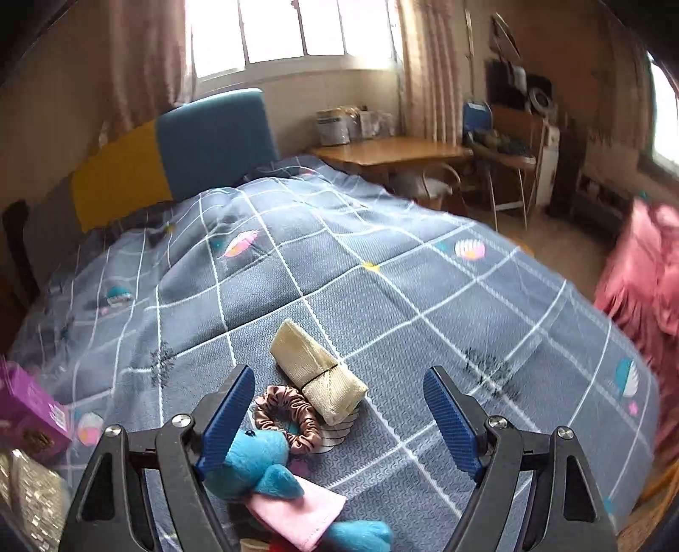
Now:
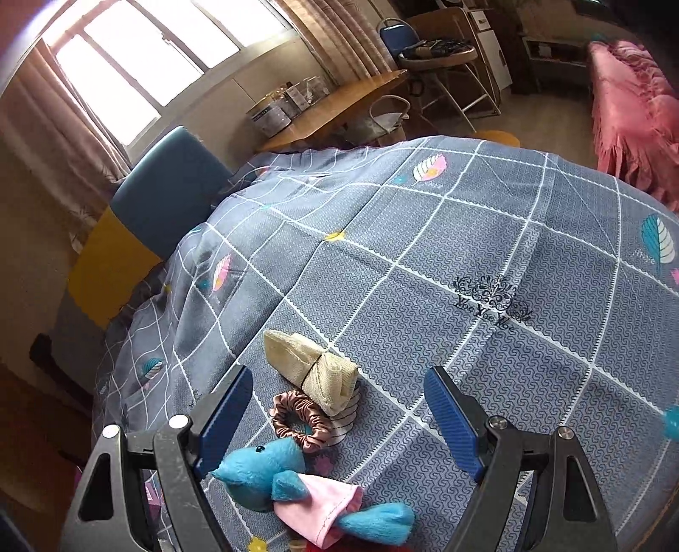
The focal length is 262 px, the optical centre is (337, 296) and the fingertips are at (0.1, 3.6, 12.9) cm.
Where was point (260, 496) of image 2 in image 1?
[242, 483]
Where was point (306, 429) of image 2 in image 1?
[292, 429]
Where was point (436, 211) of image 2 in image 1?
[466, 287]
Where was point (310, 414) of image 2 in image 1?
[306, 416]
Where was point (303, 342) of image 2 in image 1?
[319, 346]
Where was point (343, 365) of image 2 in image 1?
[358, 383]
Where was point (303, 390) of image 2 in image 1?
[303, 390]
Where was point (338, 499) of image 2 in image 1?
[330, 507]
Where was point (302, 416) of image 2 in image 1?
[295, 415]
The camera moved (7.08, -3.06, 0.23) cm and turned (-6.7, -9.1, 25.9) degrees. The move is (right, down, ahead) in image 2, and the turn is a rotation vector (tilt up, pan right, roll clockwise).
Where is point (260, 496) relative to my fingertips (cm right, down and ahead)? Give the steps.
In image 1: (242, 483)
Lens distortion: too large to triangulate
Depth by eye ≈ 14.1 cm
Right of the camera ≈ -5.5 cm
Down from the camera ≈ 14.3 cm
Offset = (right, down, depth) − fingertips = (-5.5, 14.3, 14.1) − (0.1, 3.6, 12.9) = (-5.6, 10.7, 1.2) cm
Between the fingers? no
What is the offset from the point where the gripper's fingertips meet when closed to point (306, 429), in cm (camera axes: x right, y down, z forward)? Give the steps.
In image 1: (292, 429)
Lens distortion: noticeable, but triangulation still works here
Corrected for the turn = (292, 429) rotated by (6.7, 9.1, -25.9) degrees = (387, 390)
Shift in x = 387 − 306 = 81 px
Pixels from centre = 387 − 337 = 50 px
Depth = (focal length × move right − pixels from centre × move ahead) ÷ shift = (262 × 7.08 − 50 × 0.23) ÷ 81 = (1854.96 − 11.5) ÷ 81 = 1843.46 ÷ 81 = 22.8 cm
Right of the camera ≈ -3.0 cm
Down from the camera ≈ 12.8 cm
Offset = (right, down, depth) − fingertips = (-3.0, 12.8, 22.8) − (0.1, 3.6, 12.9) = (-3.1, 9.2, 9.9) cm
Between the fingers? no
